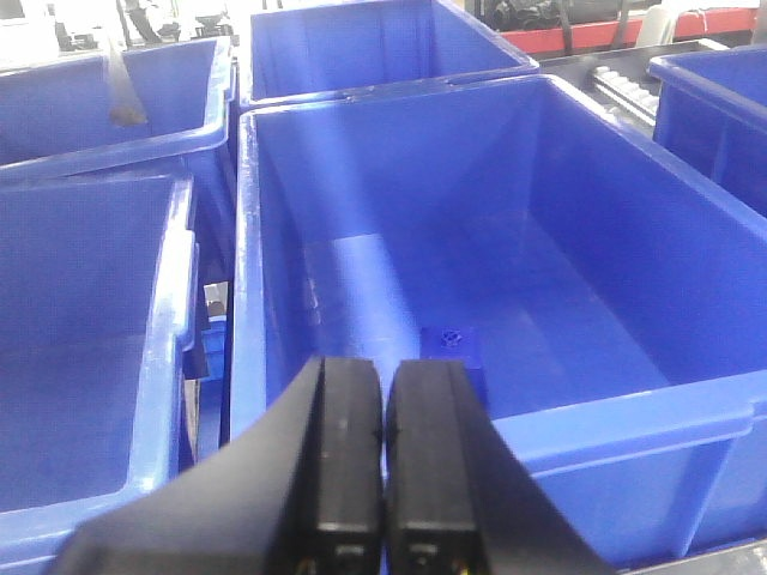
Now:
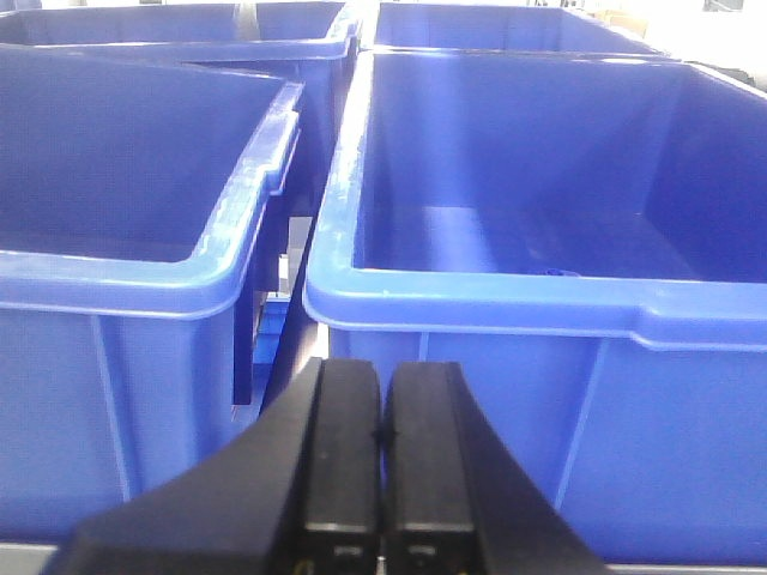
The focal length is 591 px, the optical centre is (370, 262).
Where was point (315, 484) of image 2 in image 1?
on the gripper
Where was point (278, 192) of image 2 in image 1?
[191, 345]
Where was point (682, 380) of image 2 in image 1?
[548, 483]
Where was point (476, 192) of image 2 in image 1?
[378, 218]
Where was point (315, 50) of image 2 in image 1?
[197, 142]
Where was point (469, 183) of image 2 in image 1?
[370, 212]
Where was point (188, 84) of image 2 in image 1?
[77, 197]
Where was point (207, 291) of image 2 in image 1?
hidden
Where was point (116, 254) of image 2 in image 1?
[43, 366]
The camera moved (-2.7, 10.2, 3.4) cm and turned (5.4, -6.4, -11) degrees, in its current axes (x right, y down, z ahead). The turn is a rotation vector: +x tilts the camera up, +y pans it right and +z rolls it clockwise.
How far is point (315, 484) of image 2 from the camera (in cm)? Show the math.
Same point in image 1: it moves with the camera, so can't triangulate
Depth ≈ 8.5 cm
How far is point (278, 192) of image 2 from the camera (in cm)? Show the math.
Same point in image 1: (191, 345)
Lens distortion: small
Without the rotation = (191, 345) rotated by (-5.4, 6.4, 11) degrees = (241, 370)
Disparity in y = 370 − 192 = 178 px
Pixels from centre = 370 − 262 = 108 px
Depth = (focal length × move down − pixels from centre × move ahead) / disparity = (591 × 10.2 − 108 × 3.4) / 178 = (6028.2 − 367.2) / 178 = 5661 / 178 = 31.8 cm
